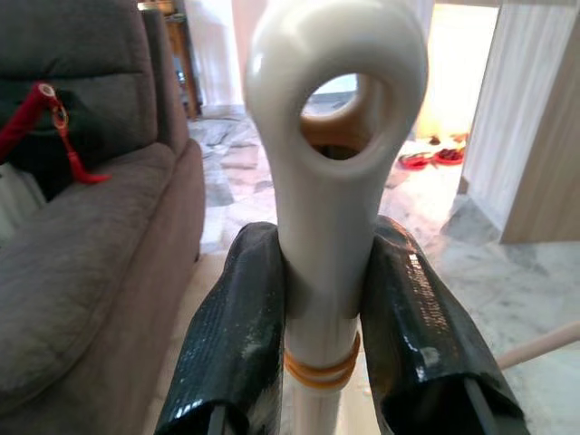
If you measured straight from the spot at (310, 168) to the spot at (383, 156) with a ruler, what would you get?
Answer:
Straight line: 0.014 m.
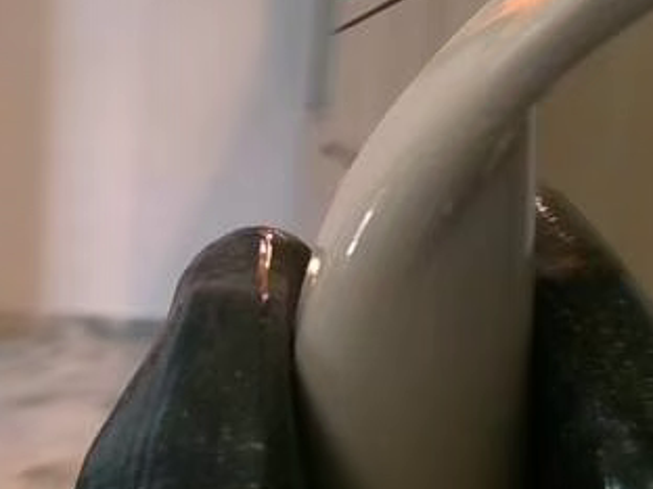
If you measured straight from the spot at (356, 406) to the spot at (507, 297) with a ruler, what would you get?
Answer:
Straight line: 0.014 m.
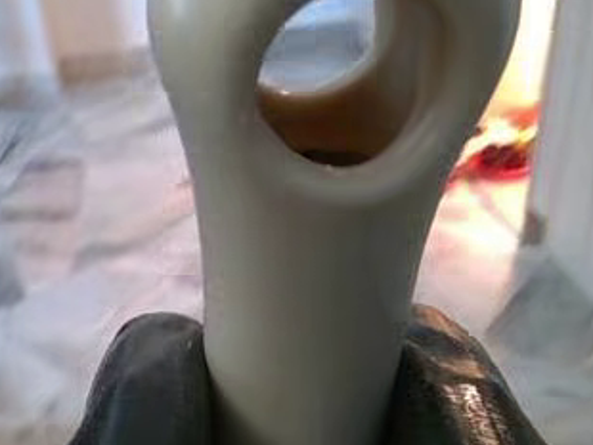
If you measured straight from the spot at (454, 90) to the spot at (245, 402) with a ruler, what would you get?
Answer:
Straight line: 0.035 m.
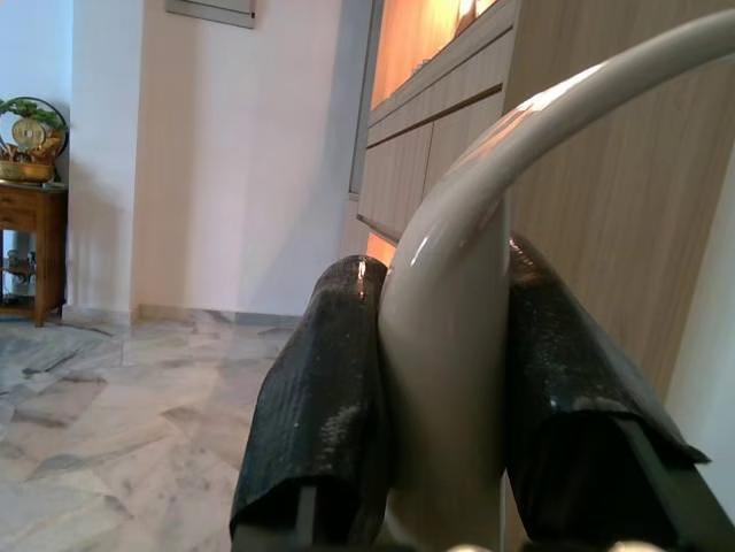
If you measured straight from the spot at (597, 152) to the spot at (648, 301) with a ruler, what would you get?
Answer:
Straight line: 0.287 m.
